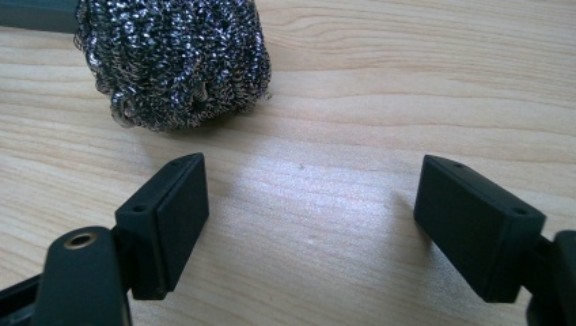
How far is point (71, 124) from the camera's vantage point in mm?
122

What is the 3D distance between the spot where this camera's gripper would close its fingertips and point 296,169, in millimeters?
7

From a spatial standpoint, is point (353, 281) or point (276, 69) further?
point (276, 69)

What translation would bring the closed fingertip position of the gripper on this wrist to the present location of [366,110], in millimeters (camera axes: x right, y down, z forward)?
(25, -29, 14)

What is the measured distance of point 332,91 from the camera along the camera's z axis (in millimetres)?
131

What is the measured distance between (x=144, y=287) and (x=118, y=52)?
6.2cm

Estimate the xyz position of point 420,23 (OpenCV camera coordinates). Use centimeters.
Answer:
(6.9, -7.3, 15.3)

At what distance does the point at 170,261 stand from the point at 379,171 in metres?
0.080

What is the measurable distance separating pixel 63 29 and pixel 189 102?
0.101m

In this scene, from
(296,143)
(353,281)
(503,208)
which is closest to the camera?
(503,208)

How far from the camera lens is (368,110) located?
0.127 metres

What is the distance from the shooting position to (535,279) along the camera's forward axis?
0.060 meters

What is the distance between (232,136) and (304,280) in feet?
0.201

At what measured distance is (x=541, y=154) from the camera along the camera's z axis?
0.389ft

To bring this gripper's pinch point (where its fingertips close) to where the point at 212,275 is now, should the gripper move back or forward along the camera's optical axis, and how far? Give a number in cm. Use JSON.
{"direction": "back", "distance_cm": 1.7}

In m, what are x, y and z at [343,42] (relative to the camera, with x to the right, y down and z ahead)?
(0.027, -0.059, 0.146)

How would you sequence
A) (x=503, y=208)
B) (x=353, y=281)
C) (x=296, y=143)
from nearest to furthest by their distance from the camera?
(x=503, y=208) < (x=353, y=281) < (x=296, y=143)

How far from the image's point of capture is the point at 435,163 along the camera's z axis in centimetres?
8.3

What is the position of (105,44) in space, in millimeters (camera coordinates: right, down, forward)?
(-51, -33, 82)

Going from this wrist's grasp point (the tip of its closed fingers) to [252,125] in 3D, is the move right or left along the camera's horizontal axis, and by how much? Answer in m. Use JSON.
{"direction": "left", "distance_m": 0.023}

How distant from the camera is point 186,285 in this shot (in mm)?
94

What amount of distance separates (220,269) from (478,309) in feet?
0.270

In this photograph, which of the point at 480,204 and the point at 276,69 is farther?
the point at 276,69

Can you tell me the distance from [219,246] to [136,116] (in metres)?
0.050

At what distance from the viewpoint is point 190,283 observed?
0.308ft

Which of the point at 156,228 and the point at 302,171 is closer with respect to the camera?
the point at 156,228

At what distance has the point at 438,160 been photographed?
0.275 feet
